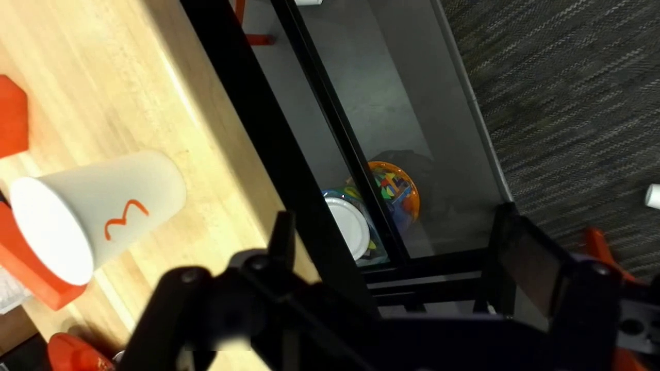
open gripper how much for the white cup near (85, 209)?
Around 6.6 centimetres, I'd say.
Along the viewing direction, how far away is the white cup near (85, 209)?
That's 23.1 centimetres.
